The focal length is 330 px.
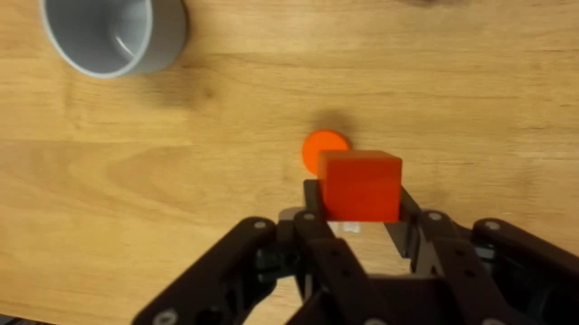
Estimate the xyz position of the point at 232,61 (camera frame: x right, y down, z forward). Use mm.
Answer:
(-47, -83, 266)

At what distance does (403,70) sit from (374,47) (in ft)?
0.088

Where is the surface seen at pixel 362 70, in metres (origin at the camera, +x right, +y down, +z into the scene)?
(0.053, -0.069, 0.245)

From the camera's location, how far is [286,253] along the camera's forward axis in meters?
0.118

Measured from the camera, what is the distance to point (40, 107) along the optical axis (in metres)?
0.321

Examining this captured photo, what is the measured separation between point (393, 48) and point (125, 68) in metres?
0.186

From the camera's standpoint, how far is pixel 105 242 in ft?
1.128

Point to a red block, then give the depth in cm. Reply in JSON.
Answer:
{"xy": [362, 189], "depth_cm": 14.1}

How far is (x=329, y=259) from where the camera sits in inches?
3.69

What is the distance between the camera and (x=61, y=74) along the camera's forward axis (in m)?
0.307

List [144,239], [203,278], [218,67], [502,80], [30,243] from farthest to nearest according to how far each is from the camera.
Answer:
[30,243]
[144,239]
[218,67]
[502,80]
[203,278]

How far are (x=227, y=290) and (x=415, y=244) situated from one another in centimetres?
7.8

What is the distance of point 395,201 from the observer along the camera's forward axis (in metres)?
0.140

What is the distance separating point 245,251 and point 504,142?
0.214 metres

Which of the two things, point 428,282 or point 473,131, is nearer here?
point 428,282

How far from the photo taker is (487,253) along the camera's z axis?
0.377 ft

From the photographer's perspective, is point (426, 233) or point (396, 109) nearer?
point (426, 233)

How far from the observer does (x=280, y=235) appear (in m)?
0.122
